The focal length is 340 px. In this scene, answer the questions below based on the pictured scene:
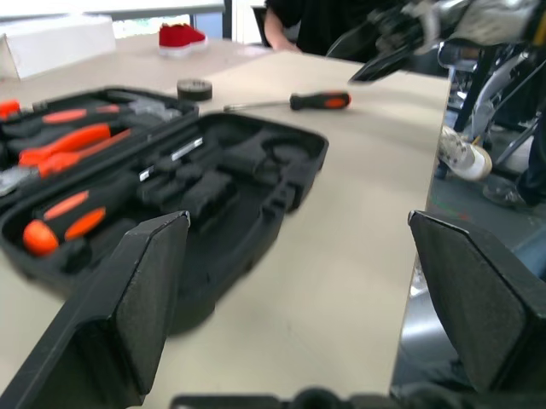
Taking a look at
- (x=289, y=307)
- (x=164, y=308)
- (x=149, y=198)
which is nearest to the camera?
(x=164, y=308)

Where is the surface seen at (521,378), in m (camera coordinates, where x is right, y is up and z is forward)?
(0.046, -0.032, 0.061)

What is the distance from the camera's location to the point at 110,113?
0.33 m

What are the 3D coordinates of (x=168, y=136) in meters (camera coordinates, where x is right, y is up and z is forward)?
(-0.092, 0.063, 0.302)

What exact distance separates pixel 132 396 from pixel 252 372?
3.75 inches

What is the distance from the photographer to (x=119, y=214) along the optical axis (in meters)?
0.23

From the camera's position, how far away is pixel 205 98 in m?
0.47

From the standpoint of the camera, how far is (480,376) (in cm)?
6.9

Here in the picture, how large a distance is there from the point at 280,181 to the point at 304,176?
1.9 cm

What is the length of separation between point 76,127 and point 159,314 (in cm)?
28.8

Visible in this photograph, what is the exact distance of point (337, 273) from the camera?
0.690ft

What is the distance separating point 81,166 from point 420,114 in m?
0.44

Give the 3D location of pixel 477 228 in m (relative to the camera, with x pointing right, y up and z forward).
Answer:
(0.049, -0.005, 0.078)

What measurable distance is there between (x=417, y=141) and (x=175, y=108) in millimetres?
282

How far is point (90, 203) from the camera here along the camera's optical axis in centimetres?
21.4

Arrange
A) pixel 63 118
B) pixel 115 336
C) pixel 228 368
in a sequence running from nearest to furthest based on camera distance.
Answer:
pixel 115 336 → pixel 228 368 → pixel 63 118

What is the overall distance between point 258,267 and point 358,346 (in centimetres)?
7.3

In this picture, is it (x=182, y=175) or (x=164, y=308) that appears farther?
(x=182, y=175)

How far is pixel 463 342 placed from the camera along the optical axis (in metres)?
0.07

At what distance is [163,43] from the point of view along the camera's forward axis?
664 millimetres

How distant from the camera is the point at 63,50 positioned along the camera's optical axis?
559 millimetres

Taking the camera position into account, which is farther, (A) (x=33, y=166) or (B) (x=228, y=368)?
(A) (x=33, y=166)

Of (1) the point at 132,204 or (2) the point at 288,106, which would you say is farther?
(2) the point at 288,106
